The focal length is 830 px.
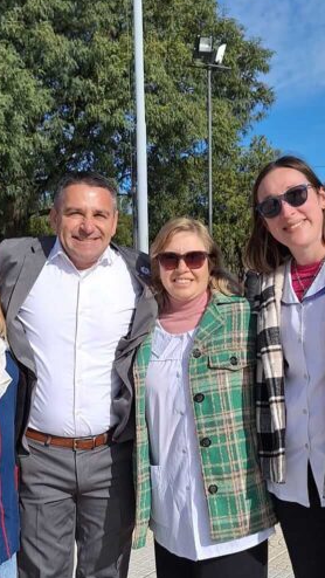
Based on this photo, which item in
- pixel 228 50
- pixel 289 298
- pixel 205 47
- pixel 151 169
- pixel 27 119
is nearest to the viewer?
pixel 289 298

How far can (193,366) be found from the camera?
8.25 ft

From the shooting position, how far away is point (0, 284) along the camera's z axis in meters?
2.83

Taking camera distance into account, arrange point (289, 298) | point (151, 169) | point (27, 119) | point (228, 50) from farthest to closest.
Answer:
1. point (228, 50)
2. point (151, 169)
3. point (27, 119)
4. point (289, 298)

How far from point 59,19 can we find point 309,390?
20.8 metres

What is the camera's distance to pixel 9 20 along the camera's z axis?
20472 mm

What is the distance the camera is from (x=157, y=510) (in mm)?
2639

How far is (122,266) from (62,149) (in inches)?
789

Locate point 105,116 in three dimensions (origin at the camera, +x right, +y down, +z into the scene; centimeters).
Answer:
(-143, -432, 2112)

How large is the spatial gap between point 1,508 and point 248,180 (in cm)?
2723

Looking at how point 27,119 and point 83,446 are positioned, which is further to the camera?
point 27,119

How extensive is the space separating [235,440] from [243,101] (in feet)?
93.7

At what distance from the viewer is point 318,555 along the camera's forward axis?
2.46 meters

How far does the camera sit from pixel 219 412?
8.18 ft

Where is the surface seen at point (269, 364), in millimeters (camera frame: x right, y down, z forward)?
(314, 223, 2435)

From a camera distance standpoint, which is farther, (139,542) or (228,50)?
(228,50)

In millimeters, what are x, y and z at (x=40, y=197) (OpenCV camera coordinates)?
(-3470, -2589, 23602)

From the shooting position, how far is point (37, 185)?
2335 cm

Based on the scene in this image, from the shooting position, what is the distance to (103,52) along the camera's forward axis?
69.4 ft

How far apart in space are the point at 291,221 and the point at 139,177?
8.14 metres

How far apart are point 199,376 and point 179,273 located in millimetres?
337

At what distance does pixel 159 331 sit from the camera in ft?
8.78

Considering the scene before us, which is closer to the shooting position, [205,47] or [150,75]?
[205,47]
